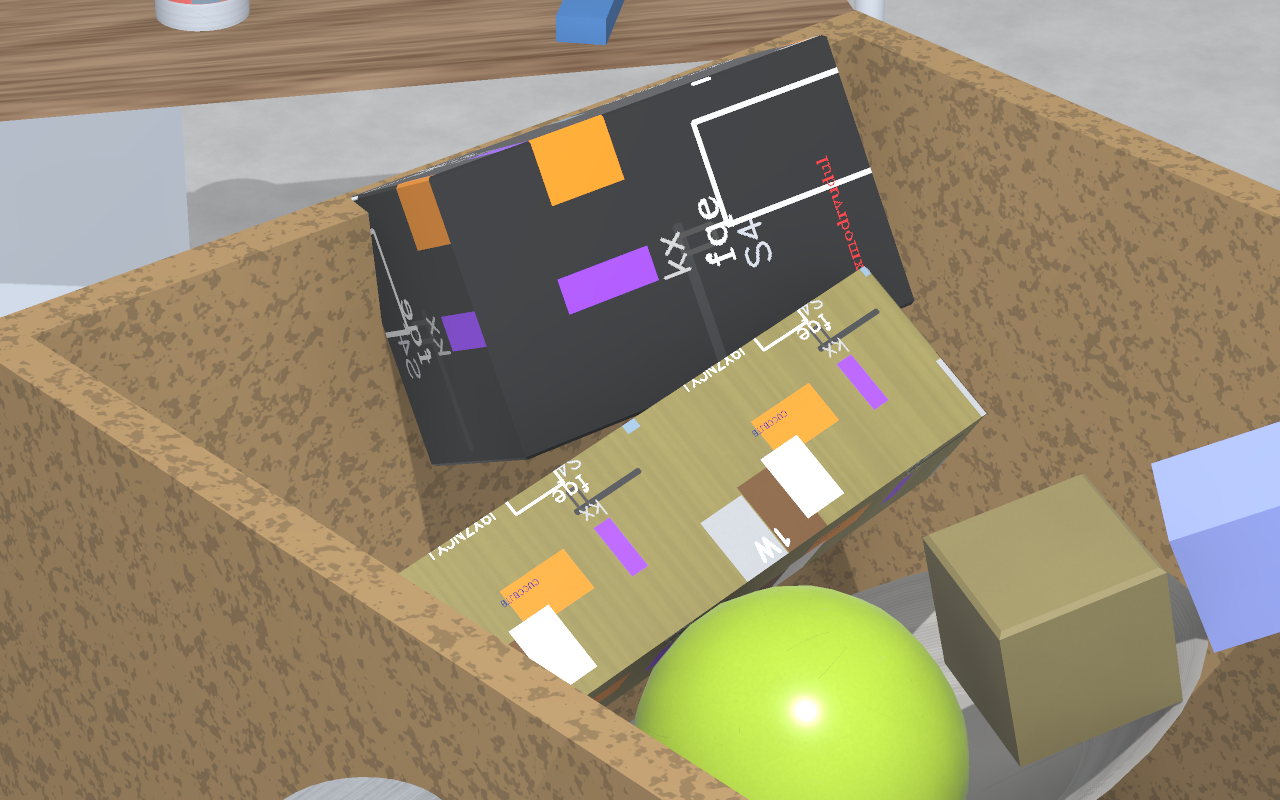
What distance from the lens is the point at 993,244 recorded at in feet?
3.350

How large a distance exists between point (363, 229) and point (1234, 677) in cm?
26.9

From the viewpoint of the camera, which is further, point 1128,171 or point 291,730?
point 1128,171

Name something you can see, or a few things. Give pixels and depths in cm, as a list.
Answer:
- cube [1054, 619]: 84.9 cm

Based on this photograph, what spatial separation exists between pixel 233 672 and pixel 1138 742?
0.218 m

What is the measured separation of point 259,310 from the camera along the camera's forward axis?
0.924 m

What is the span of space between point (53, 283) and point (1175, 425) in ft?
5.379

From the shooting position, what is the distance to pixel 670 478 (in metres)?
0.890

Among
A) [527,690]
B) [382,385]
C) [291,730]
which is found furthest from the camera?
[382,385]

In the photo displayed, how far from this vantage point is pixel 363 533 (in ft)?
3.212

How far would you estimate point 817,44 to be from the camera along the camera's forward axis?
945 mm

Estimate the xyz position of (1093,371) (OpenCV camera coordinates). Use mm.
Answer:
(124, -8, 1007)

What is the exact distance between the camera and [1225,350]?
96.6cm

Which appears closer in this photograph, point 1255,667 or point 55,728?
point 55,728

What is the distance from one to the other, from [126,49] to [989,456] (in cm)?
91.9

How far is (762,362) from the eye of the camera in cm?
91.2

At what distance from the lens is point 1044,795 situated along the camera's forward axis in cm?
90.6

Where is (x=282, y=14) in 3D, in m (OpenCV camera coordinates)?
(-0.186, -0.200, 1.914)
